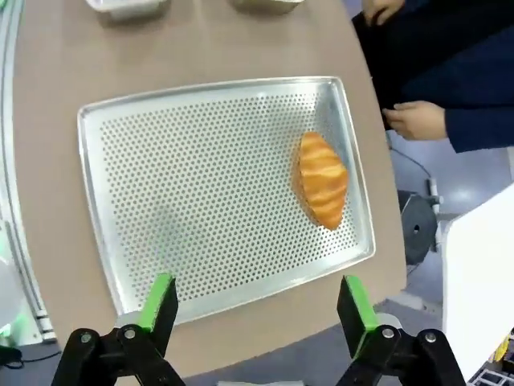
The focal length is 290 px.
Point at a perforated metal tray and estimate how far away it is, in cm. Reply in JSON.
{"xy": [186, 165], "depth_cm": 37.5}
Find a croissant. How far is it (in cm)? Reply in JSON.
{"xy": [324, 174], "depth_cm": 38.8}
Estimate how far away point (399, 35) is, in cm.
53.3
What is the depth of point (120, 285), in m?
0.340
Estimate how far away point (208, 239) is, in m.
0.380
